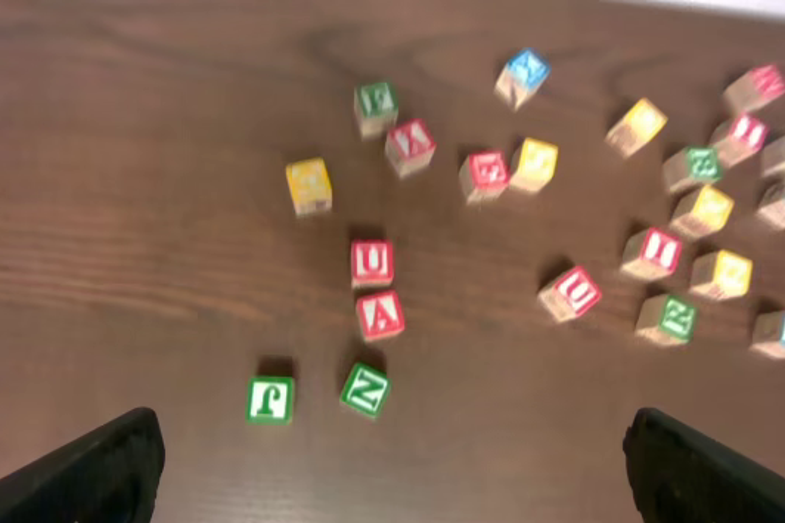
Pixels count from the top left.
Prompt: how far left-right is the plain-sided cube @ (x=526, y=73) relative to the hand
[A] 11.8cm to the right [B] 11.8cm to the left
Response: A

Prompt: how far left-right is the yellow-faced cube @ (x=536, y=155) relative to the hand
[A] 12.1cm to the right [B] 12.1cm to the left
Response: A

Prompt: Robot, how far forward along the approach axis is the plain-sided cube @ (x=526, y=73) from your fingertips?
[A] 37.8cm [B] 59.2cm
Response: A

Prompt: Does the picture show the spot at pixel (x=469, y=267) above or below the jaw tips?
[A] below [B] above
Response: B

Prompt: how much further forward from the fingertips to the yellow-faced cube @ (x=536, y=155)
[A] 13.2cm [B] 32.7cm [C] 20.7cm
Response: B

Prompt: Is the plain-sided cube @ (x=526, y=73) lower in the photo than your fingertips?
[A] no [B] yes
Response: A

